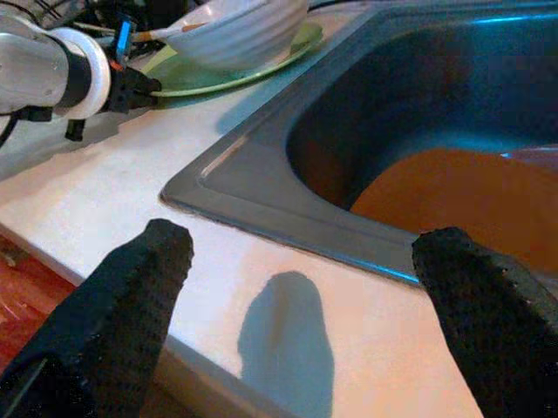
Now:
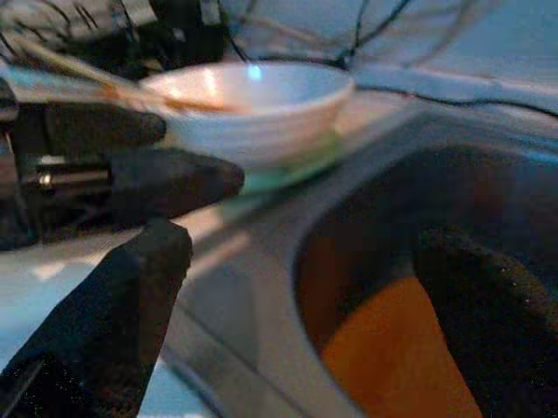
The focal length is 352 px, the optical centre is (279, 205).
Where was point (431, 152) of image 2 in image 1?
[391, 44]
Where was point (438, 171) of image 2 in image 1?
[402, 59]
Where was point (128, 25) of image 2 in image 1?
[90, 7]
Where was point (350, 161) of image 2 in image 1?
[319, 68]
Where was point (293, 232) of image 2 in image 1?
[281, 128]
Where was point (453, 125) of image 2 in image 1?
[409, 14]
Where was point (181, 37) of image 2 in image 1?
[143, 5]
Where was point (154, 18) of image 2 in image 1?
out of view
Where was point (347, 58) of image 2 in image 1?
out of view
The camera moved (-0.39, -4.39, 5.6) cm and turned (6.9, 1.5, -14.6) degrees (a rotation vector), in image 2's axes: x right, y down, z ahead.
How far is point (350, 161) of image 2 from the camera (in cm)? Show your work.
Match in image 1: (319, 68)
Lens distortion: small
Corrected for the turn = (319, 68) rotated by (-6.9, -1.5, 14.6) degrees = (335, 127)
Disparity in y = 127 - 161 = -34 px
Pixels from centre = 127 - 205 = -78 px
Depth = (focal length * move down - pixels from centre * move ahead) / disparity = (352 * (-4.39) - (-78) * 5.6) / (-34) = (-1545.28 - (-436.8)) / (-34) = -1108.48 / (-34) = 32.6 cm
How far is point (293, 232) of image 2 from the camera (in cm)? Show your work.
Match in image 1: (281, 128)
Lens distortion: small
Corrected for the turn = (281, 128) rotated by (-6.9, -1.5, 14.6) degrees = (286, 173)
Disparity in y = 173 - 232 = -59 px
Pixels from centre = 173 - 205 = -32 px
Depth = (focal length * move down - pixels from centre * move ahead) / disparity = (352 * (-4.39) - (-32) * 5.6) / (-59) = (-1545.28 - (-179.2)) / (-59) = -1366.08 / (-59) = 23.2 cm
